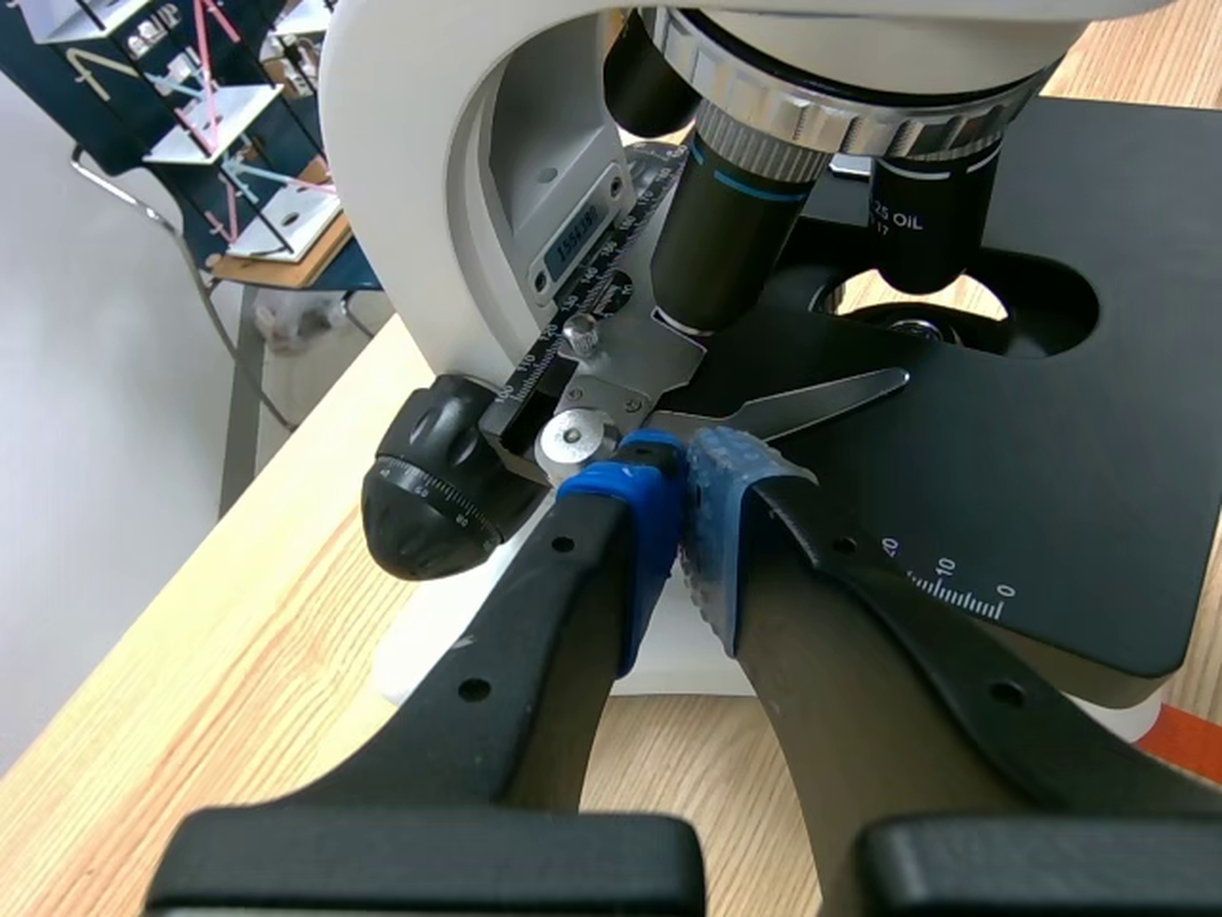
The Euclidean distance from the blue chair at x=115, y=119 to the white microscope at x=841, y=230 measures 1131 millimetres.
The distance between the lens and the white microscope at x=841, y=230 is 179 millimetres.
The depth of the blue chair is 966 millimetres.
